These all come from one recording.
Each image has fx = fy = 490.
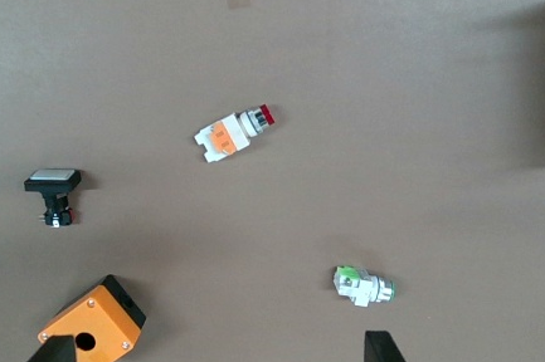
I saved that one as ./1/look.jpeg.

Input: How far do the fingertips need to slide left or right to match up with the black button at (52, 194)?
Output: Left by 20.4 centimeters
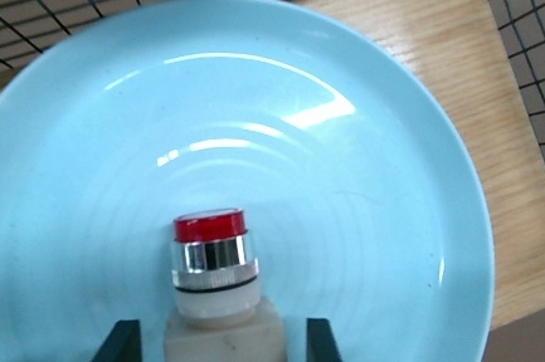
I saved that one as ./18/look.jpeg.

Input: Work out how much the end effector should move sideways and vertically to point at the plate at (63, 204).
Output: Left by 6.6 centimeters, up by 4.2 centimeters
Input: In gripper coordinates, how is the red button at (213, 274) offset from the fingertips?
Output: Left by 0.4 centimeters, up by 2.2 centimeters, forward by 0.8 centimeters
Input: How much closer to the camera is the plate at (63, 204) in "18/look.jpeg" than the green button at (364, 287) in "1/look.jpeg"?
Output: 32.9 centimeters
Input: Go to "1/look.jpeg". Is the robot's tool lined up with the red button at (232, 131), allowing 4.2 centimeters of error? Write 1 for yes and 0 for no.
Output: 0
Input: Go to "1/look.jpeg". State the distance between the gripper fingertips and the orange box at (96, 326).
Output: 39.1 centimeters
